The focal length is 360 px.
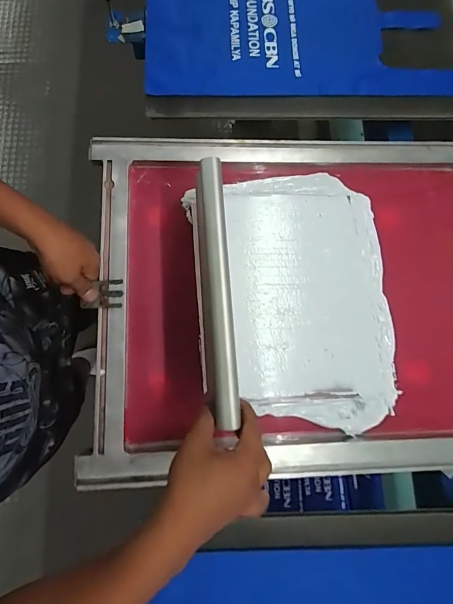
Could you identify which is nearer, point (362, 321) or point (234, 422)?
point (234, 422)

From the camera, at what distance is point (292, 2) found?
610mm

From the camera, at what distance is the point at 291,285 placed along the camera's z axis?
1.881 feet

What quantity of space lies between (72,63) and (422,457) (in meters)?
1.762

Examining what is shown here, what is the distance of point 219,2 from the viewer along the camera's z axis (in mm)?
571

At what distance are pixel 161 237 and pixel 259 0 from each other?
0.513 metres

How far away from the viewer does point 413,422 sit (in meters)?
0.596

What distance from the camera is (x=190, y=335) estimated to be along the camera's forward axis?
0.586 meters

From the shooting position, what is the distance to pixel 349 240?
1.932 ft

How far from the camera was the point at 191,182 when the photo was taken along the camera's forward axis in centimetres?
54.1

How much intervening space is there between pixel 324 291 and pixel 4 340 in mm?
438

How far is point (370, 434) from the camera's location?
58.0cm

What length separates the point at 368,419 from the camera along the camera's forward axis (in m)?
0.577

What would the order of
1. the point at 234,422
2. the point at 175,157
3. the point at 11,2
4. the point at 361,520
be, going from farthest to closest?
the point at 11,2, the point at 361,520, the point at 175,157, the point at 234,422

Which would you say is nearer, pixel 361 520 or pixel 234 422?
pixel 234 422

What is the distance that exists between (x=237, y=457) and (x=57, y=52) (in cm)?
174.6

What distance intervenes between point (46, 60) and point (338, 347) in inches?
65.37

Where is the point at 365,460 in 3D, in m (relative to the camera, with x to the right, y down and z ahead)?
(0.176, 0.192, 0.553)

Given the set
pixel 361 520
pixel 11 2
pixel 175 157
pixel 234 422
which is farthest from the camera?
pixel 11 2

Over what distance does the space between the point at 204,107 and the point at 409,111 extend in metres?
0.373

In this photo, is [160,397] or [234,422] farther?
[160,397]

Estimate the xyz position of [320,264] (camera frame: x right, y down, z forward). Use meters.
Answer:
(0.144, -0.069, 0.581)

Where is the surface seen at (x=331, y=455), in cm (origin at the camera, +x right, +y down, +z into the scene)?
(13.1, 18.7, 54.9)
